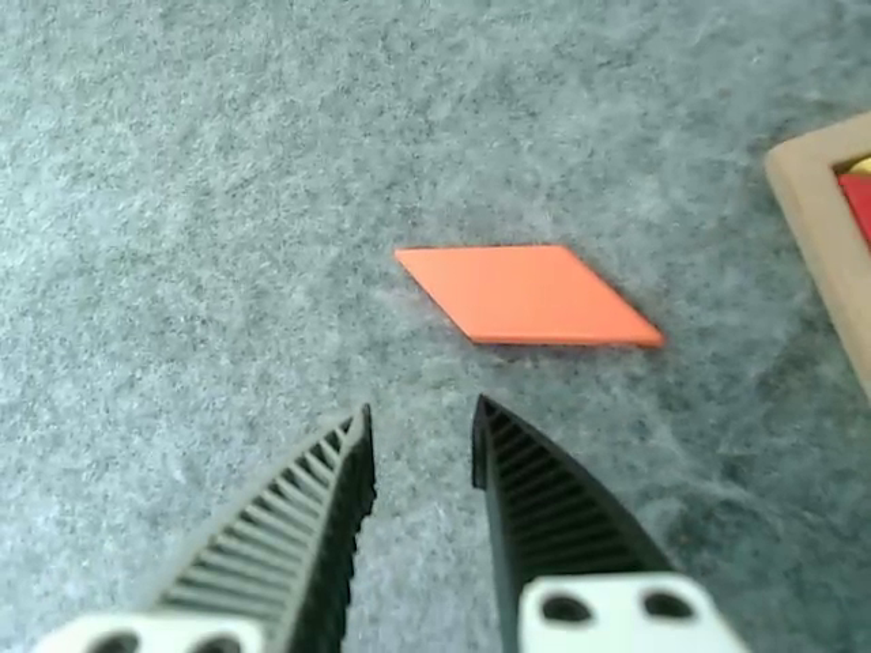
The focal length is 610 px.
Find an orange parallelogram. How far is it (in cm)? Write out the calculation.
Location: (530, 294)
Endpoints: (528, 344), (530, 245)
Size in the image = sqrt((530 - 528)^2 + (344 - 245)^2) = 99 px
True size: about 2.5 cm
Depth = focal length * true size / size in the image = 610 * 2.5 / 99 = 15.4 cm
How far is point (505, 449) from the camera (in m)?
0.11
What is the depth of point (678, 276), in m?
0.15
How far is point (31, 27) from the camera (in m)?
0.25
